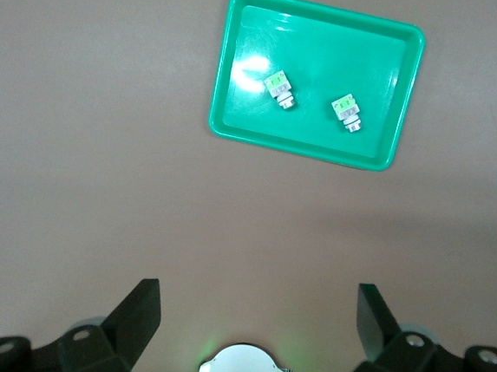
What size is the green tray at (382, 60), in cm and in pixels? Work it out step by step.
Real span ≈ 33.7 cm
Edge pixels: (218, 59), (409, 102)
Apparent span = sqrt((409 - 218)^2 + (102 - 59)^2) = 196 px
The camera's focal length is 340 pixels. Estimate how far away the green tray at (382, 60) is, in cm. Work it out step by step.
Distance = focal length * real span / apparent span = 340 * 33.7 / 196 = 58.5 cm
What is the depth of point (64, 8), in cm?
58.8
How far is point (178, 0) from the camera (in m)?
0.582
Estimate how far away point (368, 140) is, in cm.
61.9
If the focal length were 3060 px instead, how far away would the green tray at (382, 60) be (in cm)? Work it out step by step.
Distance = focal length * real span / apparent span = 3060 * 33.7 / 196 = 526.1 cm
